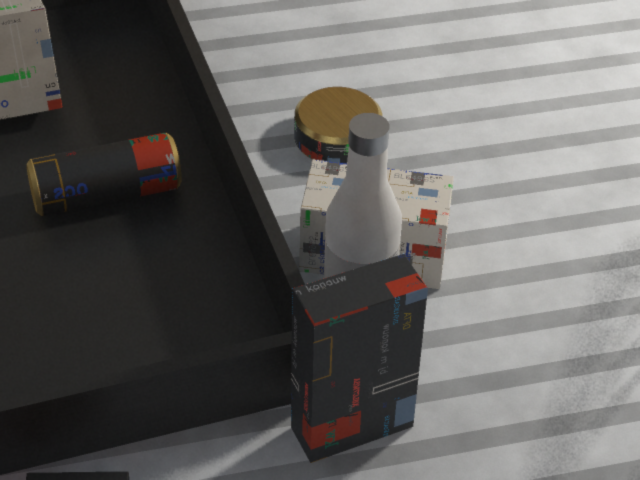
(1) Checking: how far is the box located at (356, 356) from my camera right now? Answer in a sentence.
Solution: That's 1.07 meters.
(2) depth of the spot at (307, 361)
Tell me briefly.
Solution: Depth: 1.07 meters.
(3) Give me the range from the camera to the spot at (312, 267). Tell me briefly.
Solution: Close to 1.28 meters.
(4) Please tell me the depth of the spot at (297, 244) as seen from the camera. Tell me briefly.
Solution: About 1.31 meters.
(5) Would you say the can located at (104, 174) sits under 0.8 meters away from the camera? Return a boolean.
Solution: False
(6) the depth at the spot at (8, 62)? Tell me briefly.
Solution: Around 1.37 meters.
